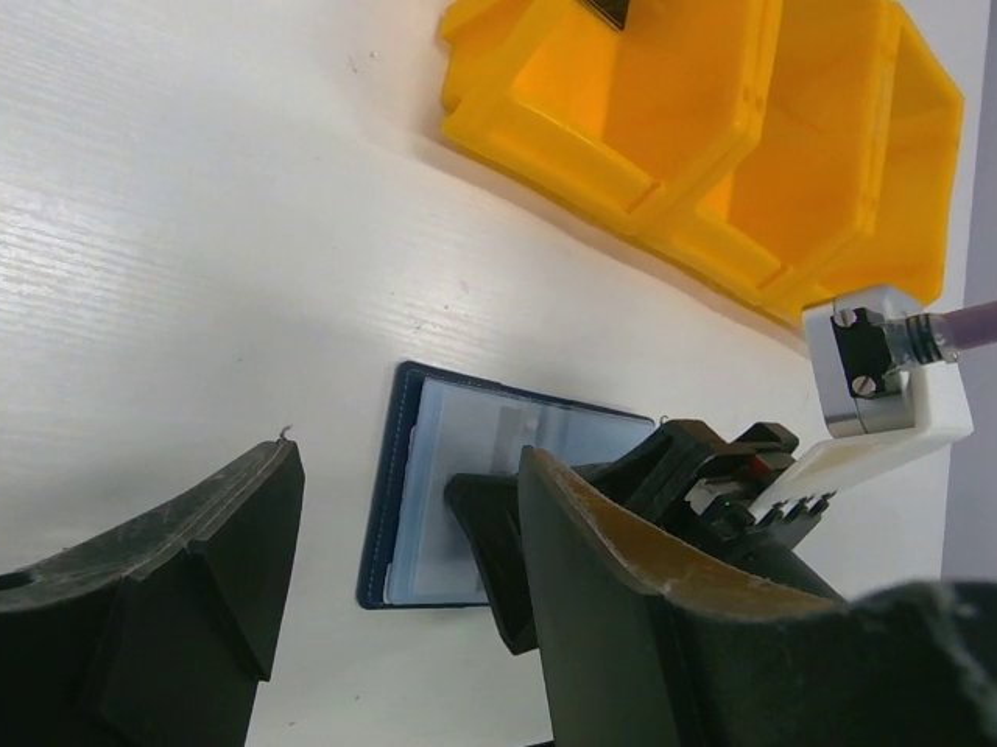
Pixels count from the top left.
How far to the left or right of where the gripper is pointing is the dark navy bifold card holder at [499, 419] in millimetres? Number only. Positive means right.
+36
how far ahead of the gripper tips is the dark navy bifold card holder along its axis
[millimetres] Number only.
101
